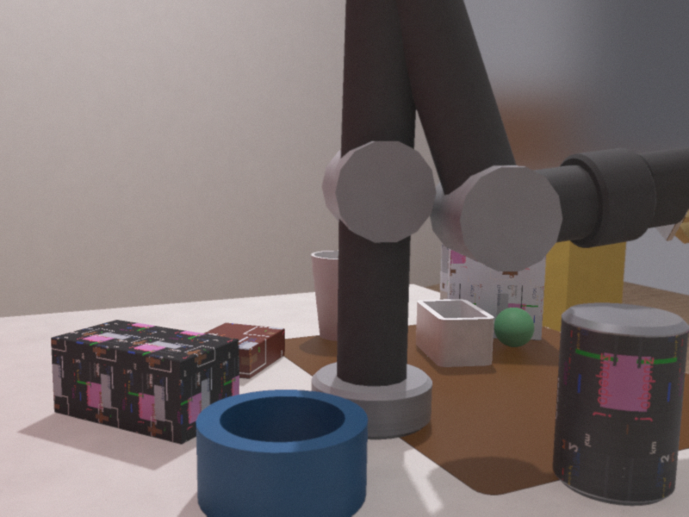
camera-nearest of the ball at <513, 327> and point <198, 320> ... the ball at <513, 327>
greater camera distance (the tray at <455, 333>, the can at <619, 401>) ... the tray
the box at <142, 376> / the can at <619, 401> distance ... 32 cm
depth of the box at <142, 376> ... 52 cm
the ball at <513, 327> ↔ the tray at <455, 333> distance ... 9 cm
point <423, 34> depth ... 49 cm
camera depth of point <438, 389> ... 64 cm
point <181, 347> z-depth ... 54 cm
